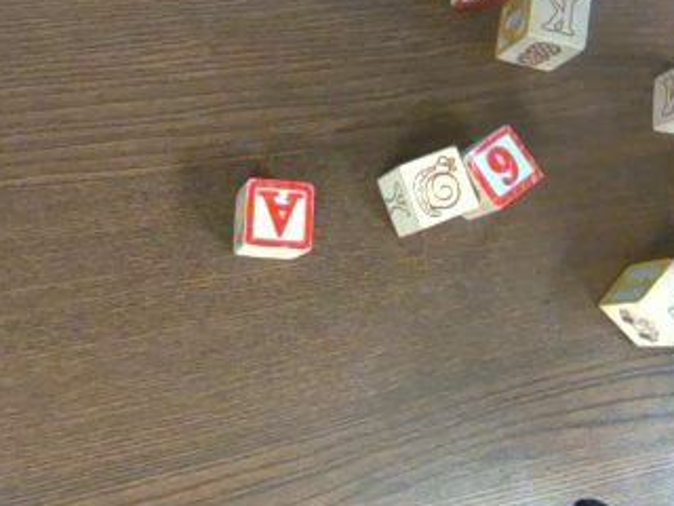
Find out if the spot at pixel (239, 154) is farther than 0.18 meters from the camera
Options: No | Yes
Yes
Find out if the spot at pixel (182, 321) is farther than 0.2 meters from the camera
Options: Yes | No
Yes
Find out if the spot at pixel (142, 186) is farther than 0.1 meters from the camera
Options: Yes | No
Yes
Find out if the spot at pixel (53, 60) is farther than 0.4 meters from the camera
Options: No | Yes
No
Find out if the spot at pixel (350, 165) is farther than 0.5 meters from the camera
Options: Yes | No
No
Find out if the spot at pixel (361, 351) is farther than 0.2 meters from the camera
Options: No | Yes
Yes
